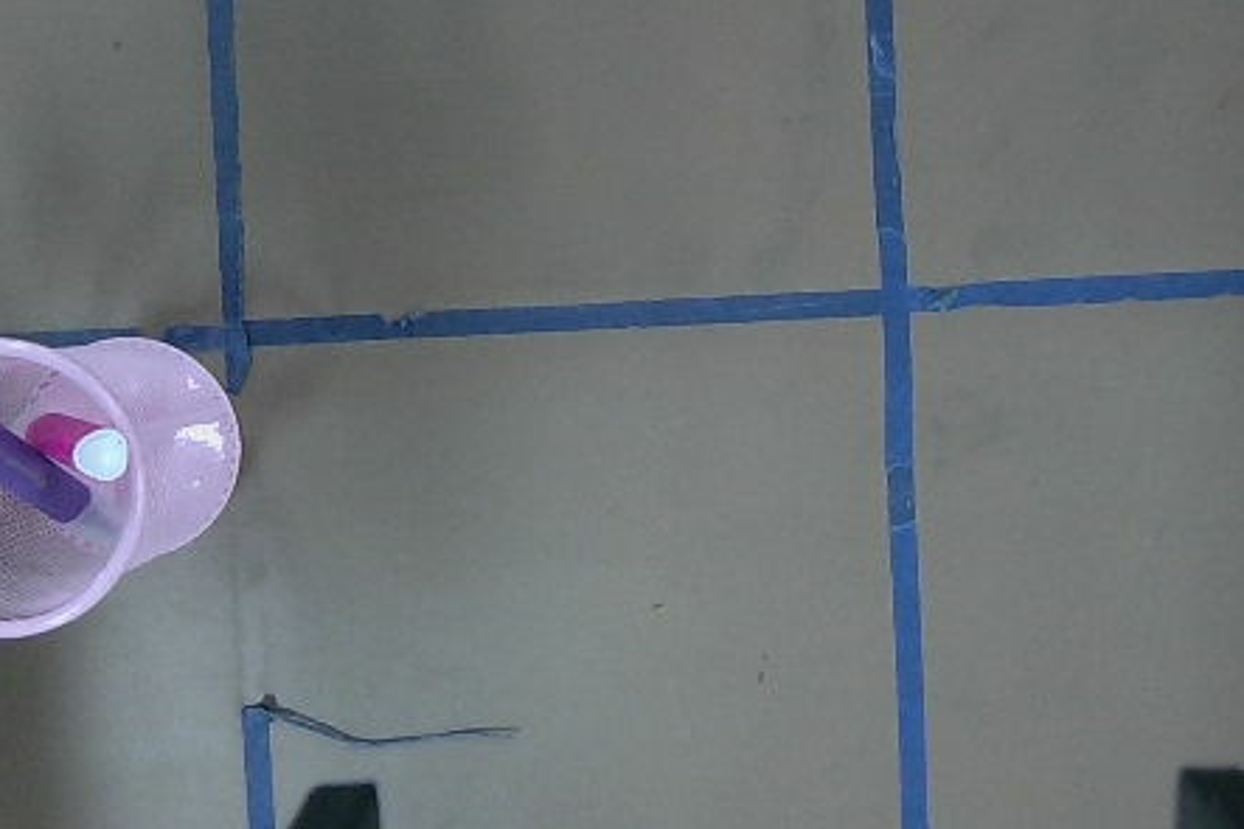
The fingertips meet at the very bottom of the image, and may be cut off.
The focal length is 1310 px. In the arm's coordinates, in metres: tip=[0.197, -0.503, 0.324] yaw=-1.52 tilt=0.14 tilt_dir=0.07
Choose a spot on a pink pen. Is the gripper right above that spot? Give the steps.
Pink pen: pixel (85, 453)
Spot straight below the gripper: (714, 515)
Offset right in the picture ≈ -0.186 m
Offset up in the picture ≈ 0.035 m
Picture right, in the arm's axes = (cos(yaw), sin(yaw)) = (cos(-1.52), sin(-1.52)) = (0.051, -0.999)
Picture up, in the arm's axes = (-sin(yaw), cos(yaw)) = (0.999, 0.051)
Move = offset right · picture right + offset up · picture up = -0.186 · (0.051, -0.999) + 0.035 · (0.999, 0.051) = (0.025, 0.188) m
Goal = tip + move = (0.197, -0.503) + (0.025, 0.188) = (0.222, -0.315) m
Distance to move = √(0.025² + 0.188²) = 0.190 m
Lined up (within 0.02 m)? 0.190 ≥ 0.02, so no
